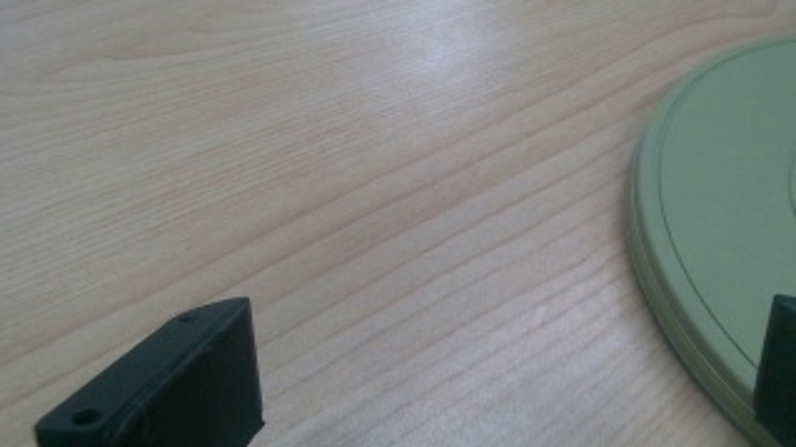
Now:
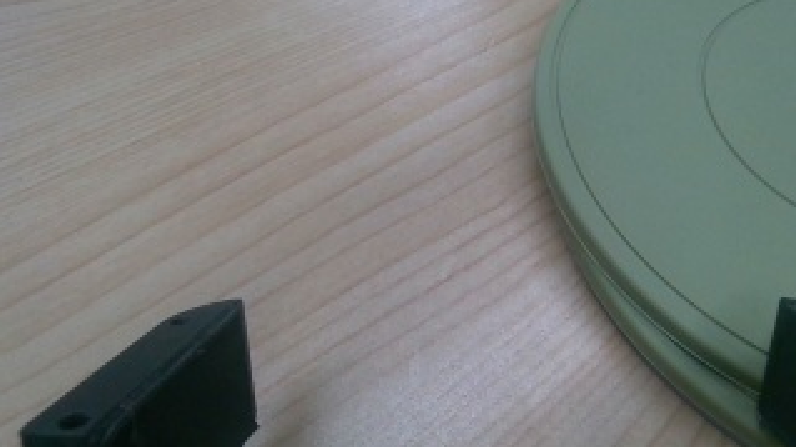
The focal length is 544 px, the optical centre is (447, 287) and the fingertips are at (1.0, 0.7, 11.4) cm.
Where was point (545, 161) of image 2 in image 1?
[638, 213]
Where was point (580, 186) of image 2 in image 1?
[665, 239]
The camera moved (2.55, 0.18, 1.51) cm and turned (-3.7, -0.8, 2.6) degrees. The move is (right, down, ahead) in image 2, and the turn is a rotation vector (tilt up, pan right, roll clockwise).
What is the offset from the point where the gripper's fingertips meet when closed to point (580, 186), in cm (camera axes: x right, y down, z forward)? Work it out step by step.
Match in image 1: (665, 239)
Lens distortion: small
Corrected for the turn = (665, 239) rotated by (3.7, 0.8, -2.6) degrees = (673, 193)
Disparity in x = 673 − 580 = 93 px
Pixels from centre = 673 − 447 = 226 px
Depth = (focal length × move right − pixels from centre × move ahead) / disparity = (544 × 2.55 − 226 × 1.51) / 93 = (1387.2 − 341.26) / 93 = 1045.94 / 93 = 11.2 cm
Right of the camera = (x − centre x) × depth / focal length = (580 − 447) × 11.2 / 544 = 2.7 cm
Down from the camera = (y − centre y) × depth / focal length = (186 − 287) × 11.2 / 544 = -2.1 cm
From the fingertips = (right, down, depth) − fingertips = (2.7, -2.1, 11.2) − (1.0, 0.7, 11.4) = (1.7, -2.8, -0.2) cm
Between the fingers? no
